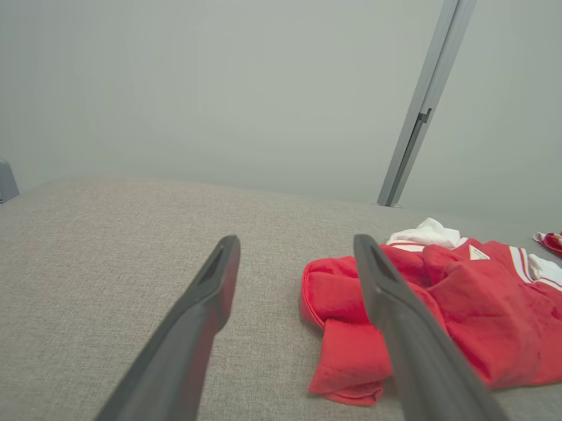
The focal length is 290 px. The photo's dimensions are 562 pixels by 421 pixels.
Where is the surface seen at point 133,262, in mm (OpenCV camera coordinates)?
(-133, 48, 272)

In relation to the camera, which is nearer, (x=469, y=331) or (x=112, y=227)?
(x=469, y=331)

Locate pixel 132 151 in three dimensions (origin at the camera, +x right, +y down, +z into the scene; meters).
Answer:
(-0.347, -0.138, 0.696)

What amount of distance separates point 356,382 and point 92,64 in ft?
2.388

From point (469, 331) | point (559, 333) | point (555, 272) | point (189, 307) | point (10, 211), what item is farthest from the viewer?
point (10, 211)

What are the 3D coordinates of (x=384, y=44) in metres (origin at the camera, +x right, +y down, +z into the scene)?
(0.218, -0.350, 0.586)

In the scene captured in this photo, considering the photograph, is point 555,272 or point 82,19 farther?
point 82,19

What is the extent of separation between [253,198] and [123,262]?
194mm

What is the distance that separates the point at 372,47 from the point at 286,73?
188 mm

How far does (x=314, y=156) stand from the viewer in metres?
0.707

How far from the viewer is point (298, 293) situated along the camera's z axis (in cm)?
25.5

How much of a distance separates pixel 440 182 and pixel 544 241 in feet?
1.219

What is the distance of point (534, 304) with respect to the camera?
0.793 ft

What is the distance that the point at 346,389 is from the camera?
0.598 ft

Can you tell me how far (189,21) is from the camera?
0.565 m

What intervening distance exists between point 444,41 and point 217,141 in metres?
0.550

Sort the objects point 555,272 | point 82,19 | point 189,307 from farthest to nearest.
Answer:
point 82,19 → point 555,272 → point 189,307

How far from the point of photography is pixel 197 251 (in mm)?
295

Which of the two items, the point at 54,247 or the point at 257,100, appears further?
the point at 257,100

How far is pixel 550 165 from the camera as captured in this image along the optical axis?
0.725 metres

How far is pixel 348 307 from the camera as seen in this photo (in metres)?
0.210

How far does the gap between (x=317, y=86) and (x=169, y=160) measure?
385 mm

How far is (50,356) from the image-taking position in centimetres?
19.1
